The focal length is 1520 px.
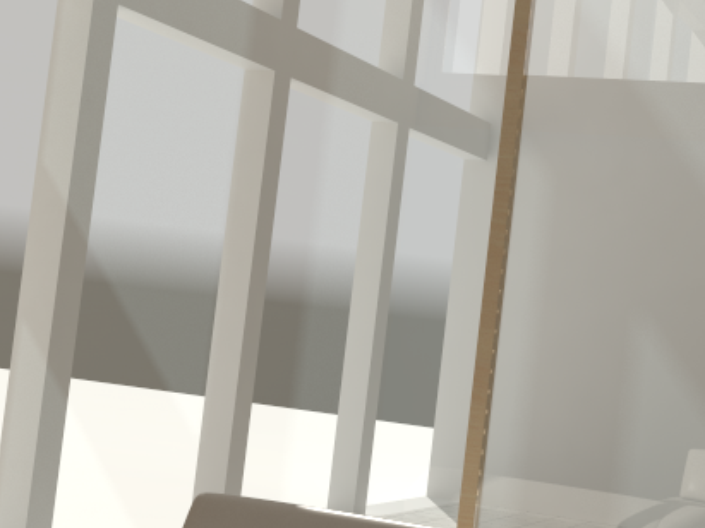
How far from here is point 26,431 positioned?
514 centimetres

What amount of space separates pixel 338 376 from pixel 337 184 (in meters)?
0.59

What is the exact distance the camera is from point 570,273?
4.36m

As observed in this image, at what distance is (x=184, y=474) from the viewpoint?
4.87m

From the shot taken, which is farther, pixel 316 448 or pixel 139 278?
pixel 139 278

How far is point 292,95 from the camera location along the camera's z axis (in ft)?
15.8

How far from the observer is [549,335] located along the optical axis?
14.3 ft

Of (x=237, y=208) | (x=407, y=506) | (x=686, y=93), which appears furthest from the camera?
(x=237, y=208)

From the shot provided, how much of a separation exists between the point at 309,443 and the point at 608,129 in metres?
1.32

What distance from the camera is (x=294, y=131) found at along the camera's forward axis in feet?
15.8

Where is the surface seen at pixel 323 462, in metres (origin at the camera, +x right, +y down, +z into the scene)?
(-0.09, 0.60, 4.67)

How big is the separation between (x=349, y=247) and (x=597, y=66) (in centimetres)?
95

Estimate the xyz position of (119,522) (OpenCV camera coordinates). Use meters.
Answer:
(-0.74, 0.83, 4.96)

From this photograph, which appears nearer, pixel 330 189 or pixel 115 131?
pixel 330 189

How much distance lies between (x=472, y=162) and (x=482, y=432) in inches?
31.8

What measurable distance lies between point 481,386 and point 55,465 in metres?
1.52

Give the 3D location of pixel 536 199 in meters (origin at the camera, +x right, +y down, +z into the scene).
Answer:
(0.54, -0.19, 4.42)

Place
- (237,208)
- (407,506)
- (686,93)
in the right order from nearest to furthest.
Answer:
1. (686,93)
2. (407,506)
3. (237,208)

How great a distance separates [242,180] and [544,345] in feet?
3.76

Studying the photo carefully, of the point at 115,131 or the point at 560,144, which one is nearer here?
the point at 560,144

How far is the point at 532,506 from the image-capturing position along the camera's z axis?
4.35 meters

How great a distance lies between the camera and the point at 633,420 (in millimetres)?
4244

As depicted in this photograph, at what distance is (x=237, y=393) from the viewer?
481 centimetres
